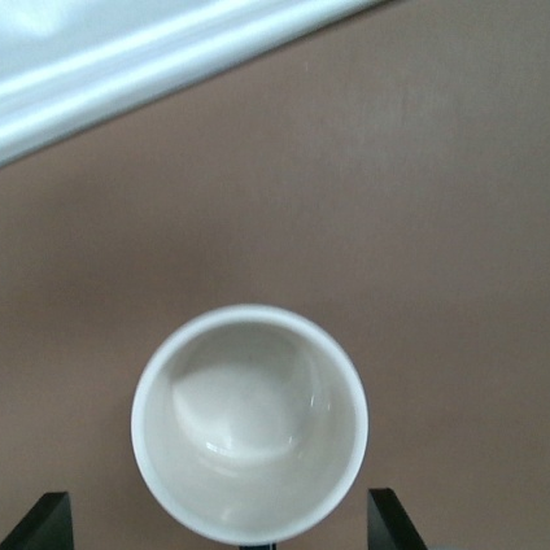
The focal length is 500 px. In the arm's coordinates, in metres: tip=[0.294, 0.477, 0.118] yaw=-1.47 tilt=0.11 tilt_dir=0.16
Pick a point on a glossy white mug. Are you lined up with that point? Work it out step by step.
Glossy white mug: pixel (251, 420)
Spot straight below the gripper: (234, 418)
Error right in the picture ≈ 0.010 m
Error up in the picture ≈ -0.002 m
Picture right, in the arm's axes = (cos(yaw), sin(yaw)) = (cos(-1.47), sin(-1.47)) = (0.101, -0.995)
Picture up, in the arm's axes = (-sin(yaw), cos(yaw)) = (0.995, 0.101)
Move = error right · picture right + error up · picture up = 0.010 · (0.101, -0.995) + (-0.002) · (0.995, 0.101) = (-0.001, -0.010) m
New position = tip + move = (0.294, 0.477) + (-0.001, -0.010) = (0.293, 0.467) m
Distance to move = √((-0.001)² + (-0.010)²) = 0.010 m
Lined up (within 0.02 m)? 0.010 < 0.02, so yes
